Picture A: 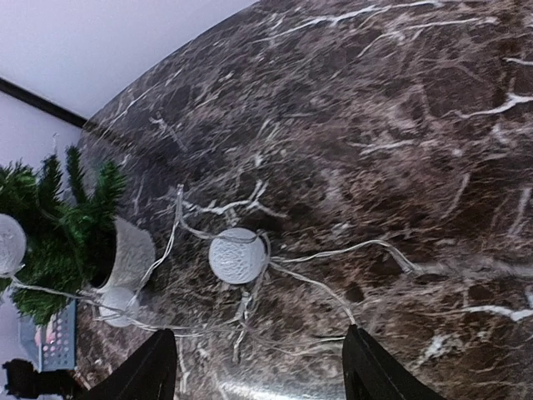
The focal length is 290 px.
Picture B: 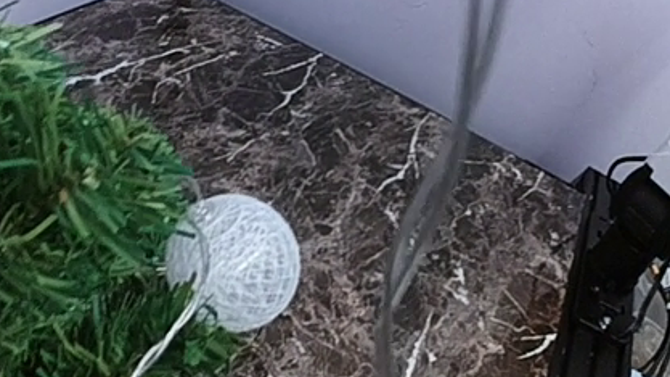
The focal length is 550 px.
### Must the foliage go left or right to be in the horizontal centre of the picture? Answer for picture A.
Right.

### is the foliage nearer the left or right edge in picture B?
Left.

